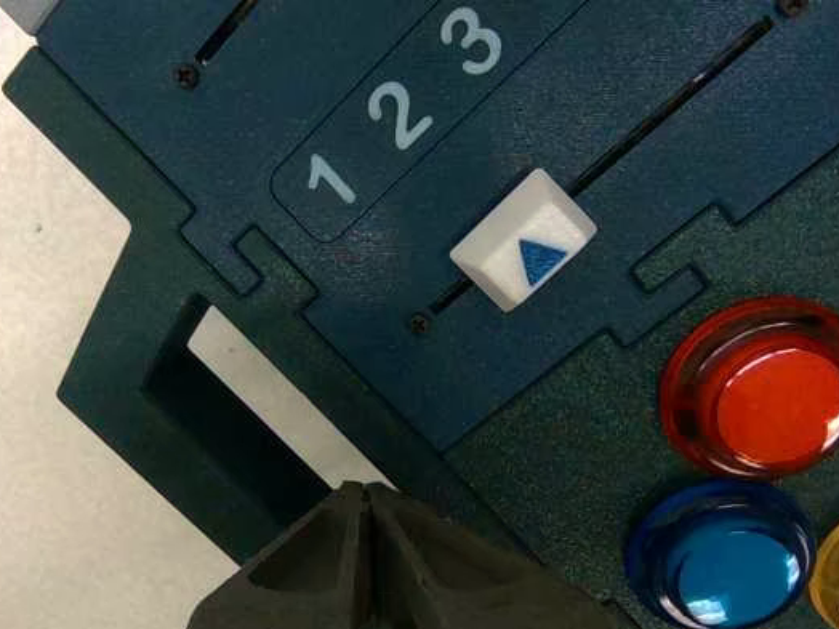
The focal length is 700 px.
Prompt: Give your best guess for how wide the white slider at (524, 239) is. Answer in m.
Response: 0.018 meters

